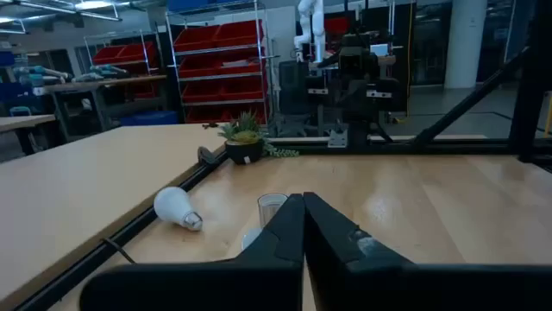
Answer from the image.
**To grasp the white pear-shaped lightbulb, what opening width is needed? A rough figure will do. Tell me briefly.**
Somewhere near 7cm.

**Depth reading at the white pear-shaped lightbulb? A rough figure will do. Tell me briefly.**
46cm, roughly.

